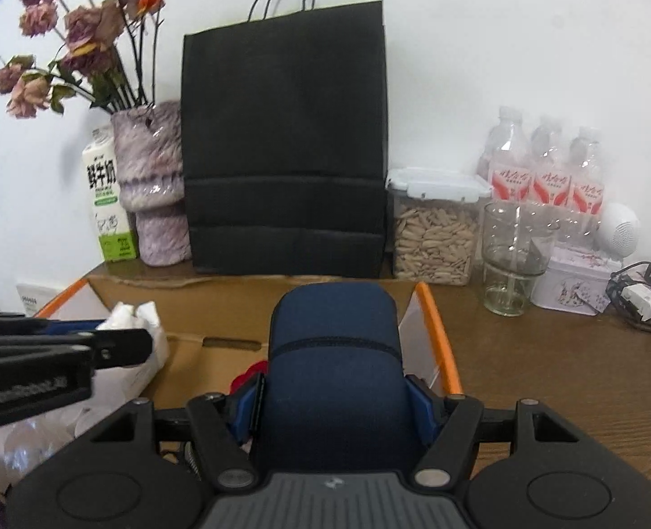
For the log: distance between the spot at (85, 216) and the spot at (108, 465) (cm)? Leave out the unit.
78
Using depth, how far is the spot at (196, 337) from the spot at (173, 214) (cm)? Leave out the unit.
23
From where the camera sits, does the spot at (190, 191) lie nearer than the spot at (329, 353)? Yes or no?
No.
What depth does the camera see the spot at (150, 147) at (cm)? Leave out the unit.
39
